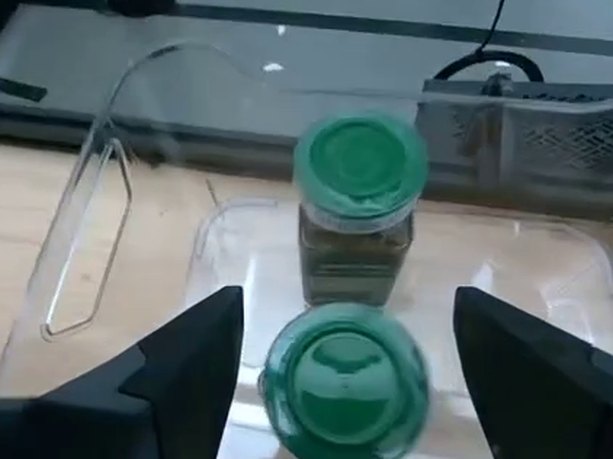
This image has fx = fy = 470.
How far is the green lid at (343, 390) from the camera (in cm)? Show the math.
True size ≈ 4.6 cm
Edge pixels: (262, 390), (427, 390)
Size in the image = 427 - 262 = 165 px
Depth = focal length · true size / size in the image = 470 · 4.6 / 165 = 13.1 cm
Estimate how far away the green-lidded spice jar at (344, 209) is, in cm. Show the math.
True size ≈ 3.9 cm
Edge pixels: (299, 209), (413, 209)
Size in the image = 413 - 299 = 114 px
Depth = focal length · true size / size in the image = 470 · 3.9 / 114 = 16.1 cm
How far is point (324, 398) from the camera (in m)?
0.126
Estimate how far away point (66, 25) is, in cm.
165.5
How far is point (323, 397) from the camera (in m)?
0.127
